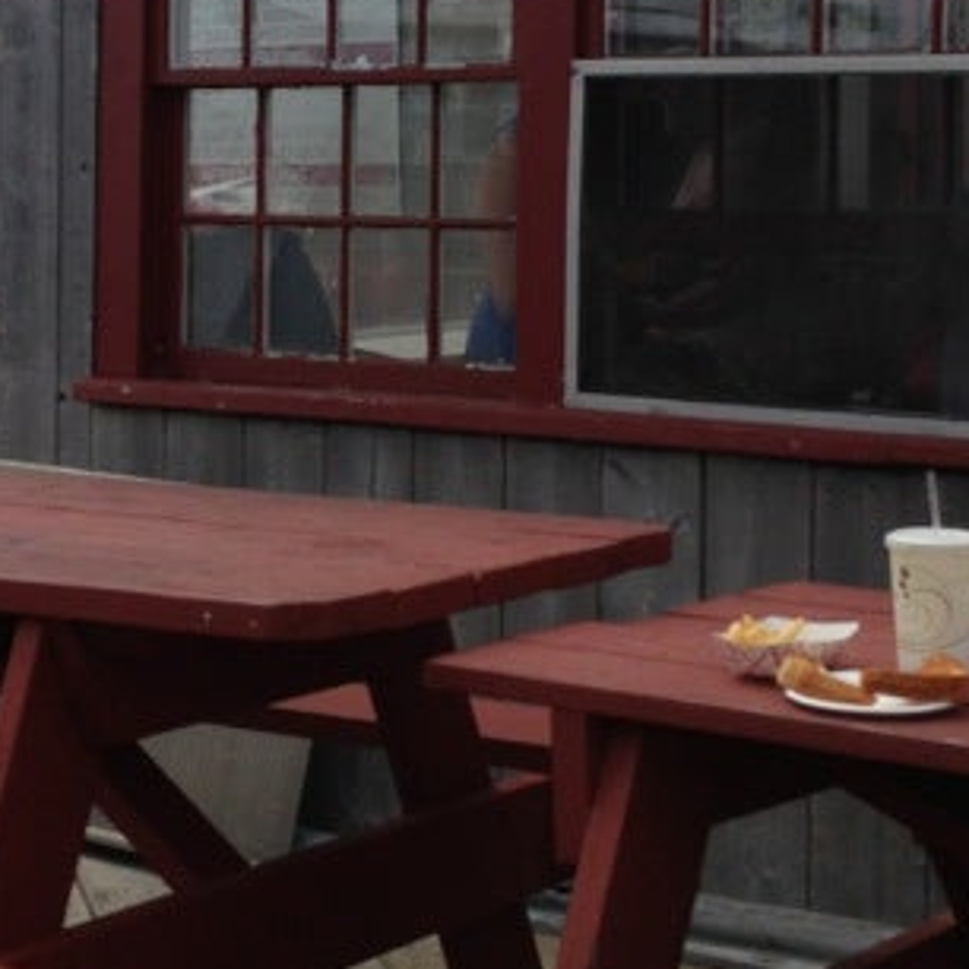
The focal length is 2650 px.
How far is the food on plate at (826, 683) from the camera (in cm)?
297.5
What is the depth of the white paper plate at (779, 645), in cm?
316.0
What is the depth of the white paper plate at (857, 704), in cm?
288.9
